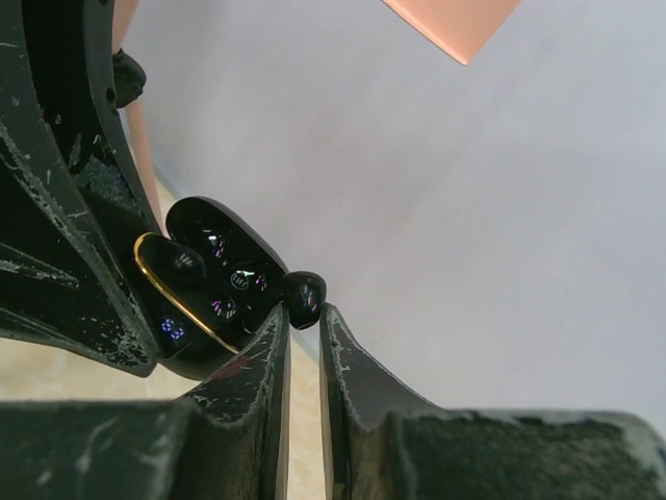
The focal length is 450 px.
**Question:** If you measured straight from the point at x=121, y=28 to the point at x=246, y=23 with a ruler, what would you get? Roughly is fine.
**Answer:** About 33 cm.

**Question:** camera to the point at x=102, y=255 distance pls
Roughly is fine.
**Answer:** About 12 cm.

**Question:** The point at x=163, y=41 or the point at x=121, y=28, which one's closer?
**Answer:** The point at x=121, y=28.

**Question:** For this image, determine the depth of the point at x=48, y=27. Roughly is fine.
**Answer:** About 13 cm.

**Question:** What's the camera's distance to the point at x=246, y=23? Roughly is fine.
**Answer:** About 60 cm.

